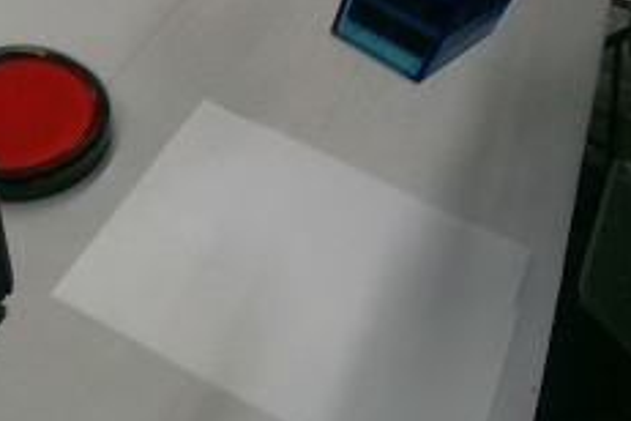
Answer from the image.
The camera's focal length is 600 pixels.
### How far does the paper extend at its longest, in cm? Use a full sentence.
At its longest, the paper measures roughly 14.8 cm.

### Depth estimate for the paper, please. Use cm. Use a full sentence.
The paper appears at a camera distance of 21.3 cm.

